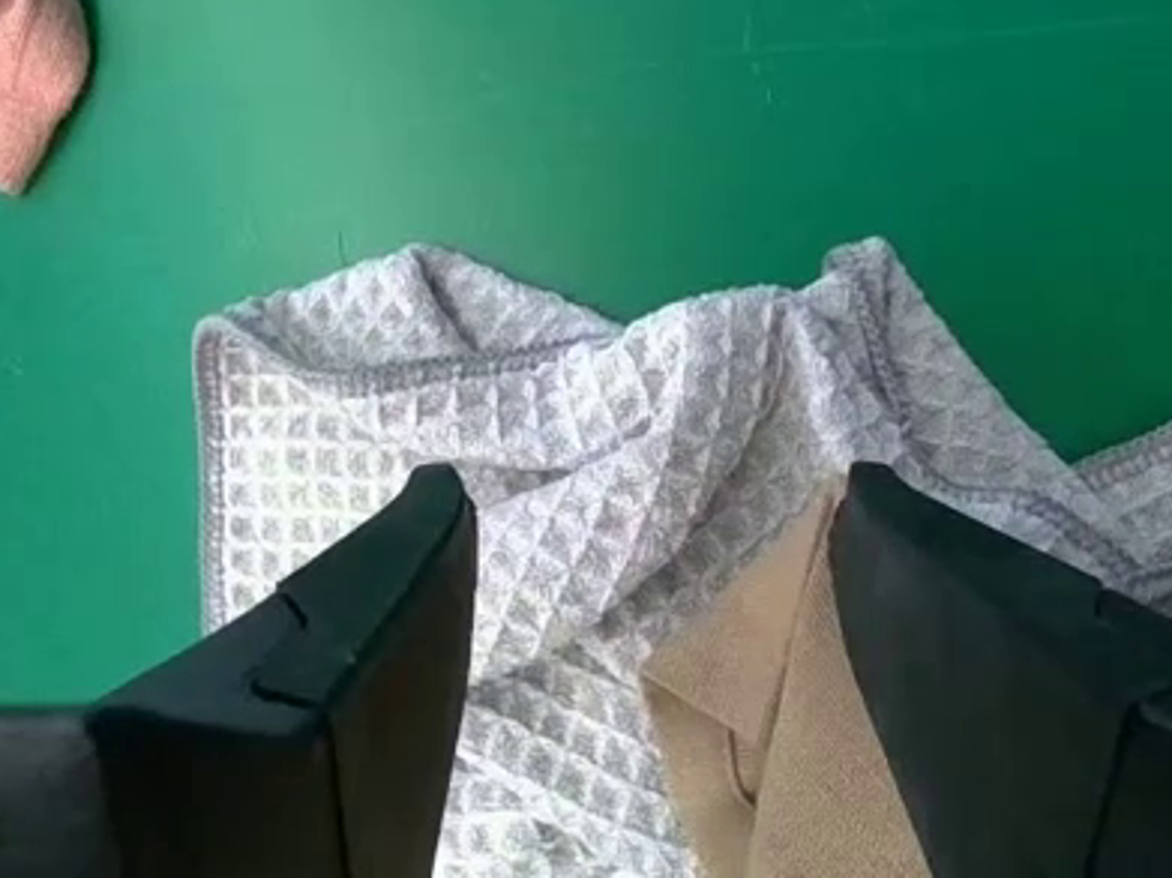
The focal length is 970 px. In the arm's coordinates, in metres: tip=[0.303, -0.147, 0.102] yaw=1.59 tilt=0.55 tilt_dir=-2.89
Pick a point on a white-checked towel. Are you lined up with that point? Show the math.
White-checked towel: pixel (583, 427)
Spot straight below the gripper: (667, 524)
Offset right in the picture ≈ -0.015 m
Offset up in the picture ≈ 0.017 m
Picture right, in the arm's axes = (cos(yaw), sin(yaw)) = (cos(1.59), sin(1.59)) = (-0.019, 1.000)
Picture up, in the arm's axes = (-sin(yaw), cos(yaw)) = (-1.000, -0.019)
Move = offset right * picture right + offset up * picture up = -0.015 * (-0.019, 1.000) + 0.017 * (-1.000, -0.019) = (-0.017, -0.015) m
Target = tip + move = (0.303, -0.147) + (-0.017, -0.015) = (0.286, -0.162) m
Length of the move = sqrt((-0.017)^2 + (-0.015)^2) = 0.023 m
Lined up (within 0.02 m)? 0.023 >= 0.02, so no
